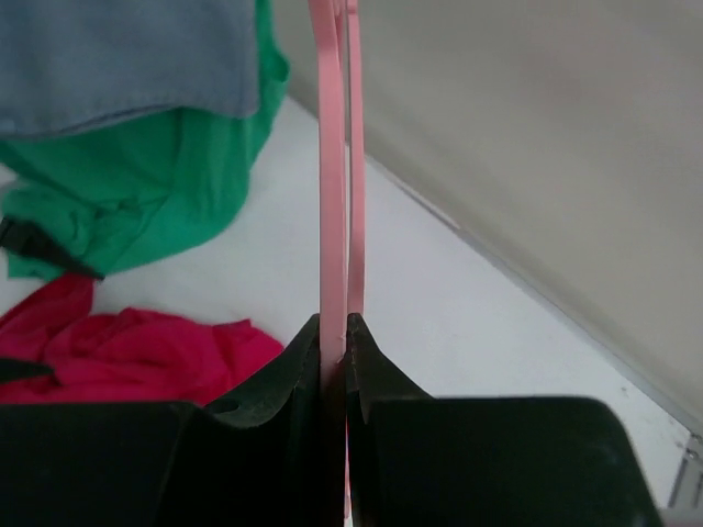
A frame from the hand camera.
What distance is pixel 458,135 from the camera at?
approx. 63.2 centimetres
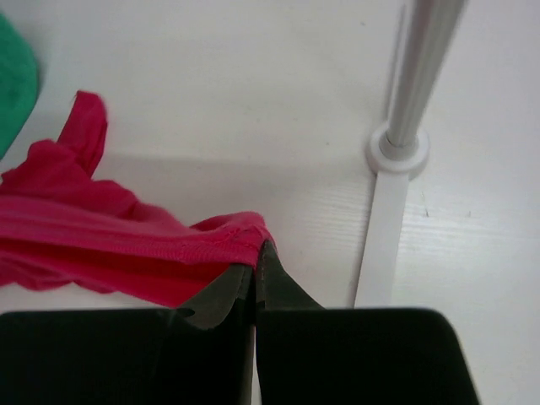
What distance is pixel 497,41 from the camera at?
approx. 34.8 centimetres
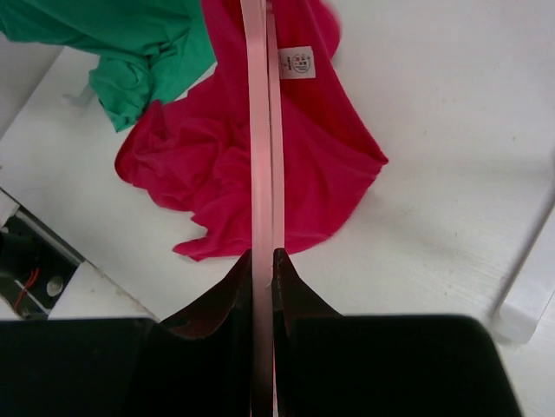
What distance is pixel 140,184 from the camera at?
approx. 48.1 centimetres
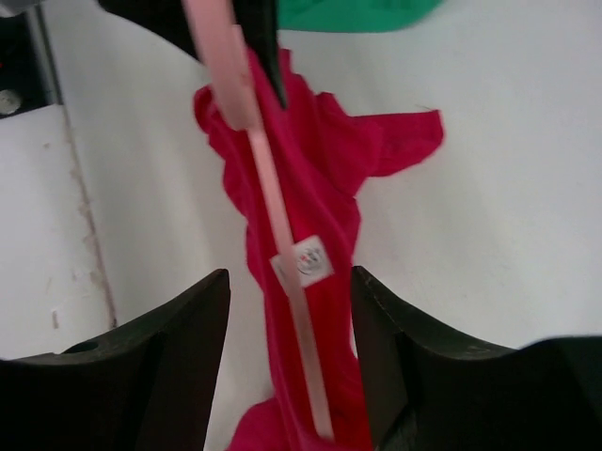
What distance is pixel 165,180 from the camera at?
approx. 40.8 centimetres
